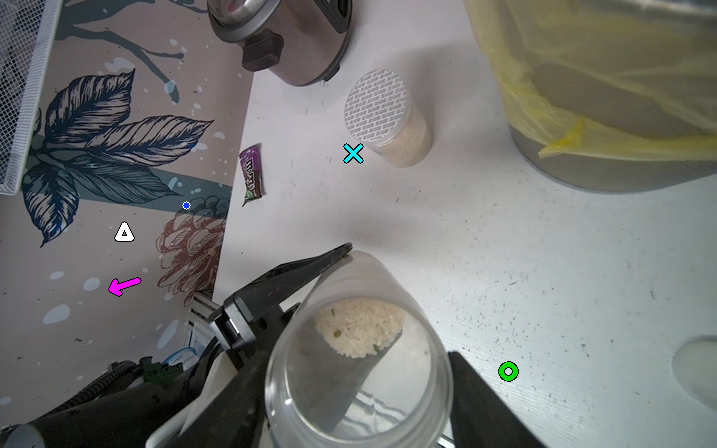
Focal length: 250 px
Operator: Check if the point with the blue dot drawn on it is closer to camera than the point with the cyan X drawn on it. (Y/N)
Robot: N
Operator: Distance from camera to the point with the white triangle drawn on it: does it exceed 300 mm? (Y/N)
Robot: Y
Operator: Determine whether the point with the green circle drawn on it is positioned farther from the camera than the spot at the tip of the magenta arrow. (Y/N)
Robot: N
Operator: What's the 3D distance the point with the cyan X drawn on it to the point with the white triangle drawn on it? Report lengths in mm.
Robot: 494 mm
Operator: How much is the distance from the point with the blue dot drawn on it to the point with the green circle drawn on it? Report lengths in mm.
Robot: 701 mm
